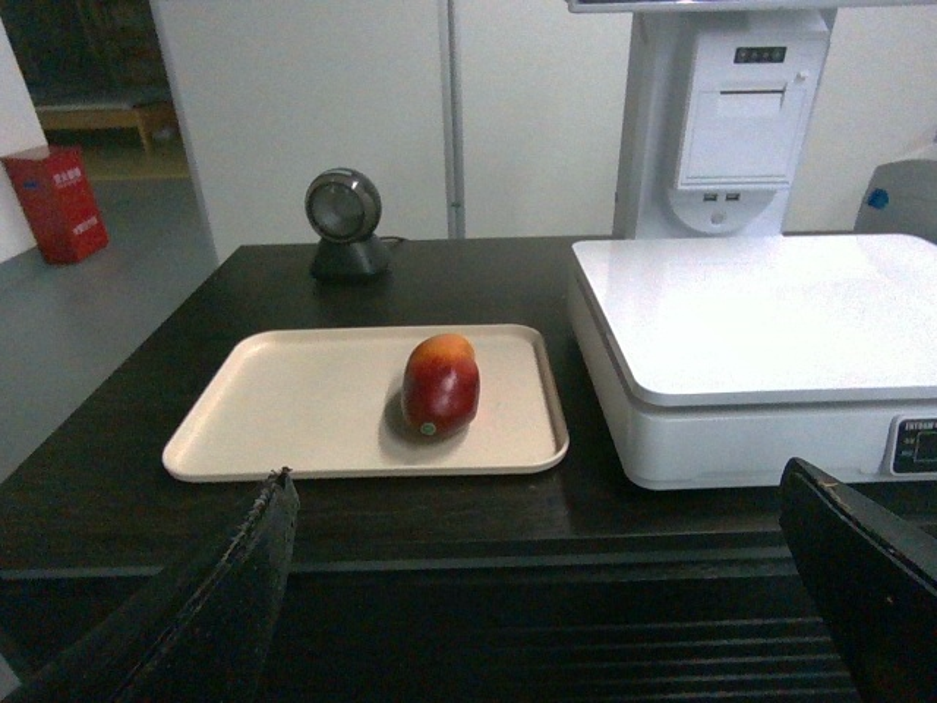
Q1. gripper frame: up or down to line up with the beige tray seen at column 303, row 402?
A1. down

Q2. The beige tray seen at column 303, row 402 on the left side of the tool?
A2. Yes

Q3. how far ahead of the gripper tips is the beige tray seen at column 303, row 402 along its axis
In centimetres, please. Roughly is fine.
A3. 35

